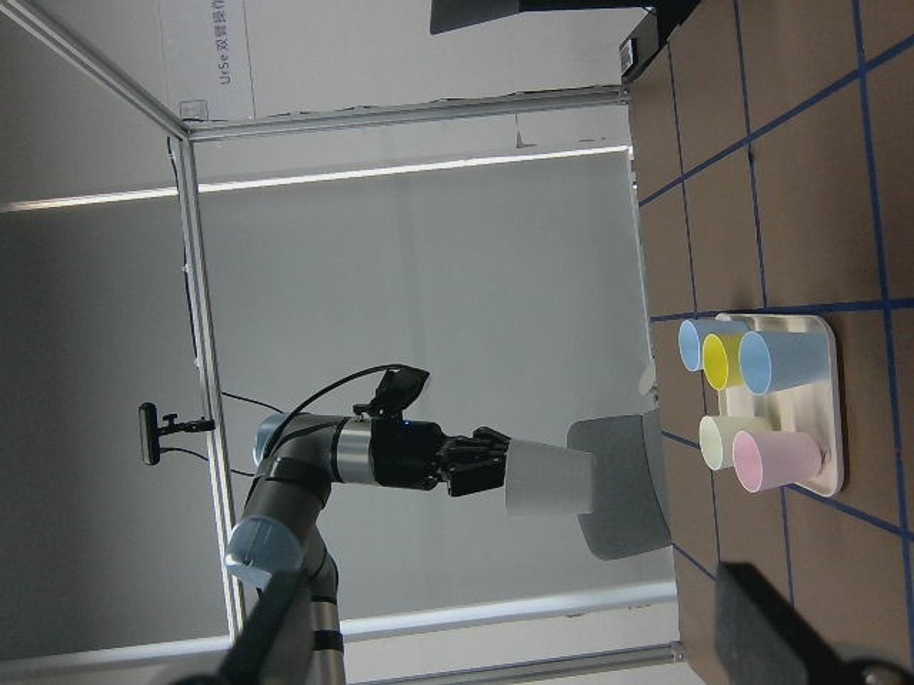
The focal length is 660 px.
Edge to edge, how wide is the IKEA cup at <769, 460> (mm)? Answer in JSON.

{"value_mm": 66}

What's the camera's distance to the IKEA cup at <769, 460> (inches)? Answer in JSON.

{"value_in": 31.6}

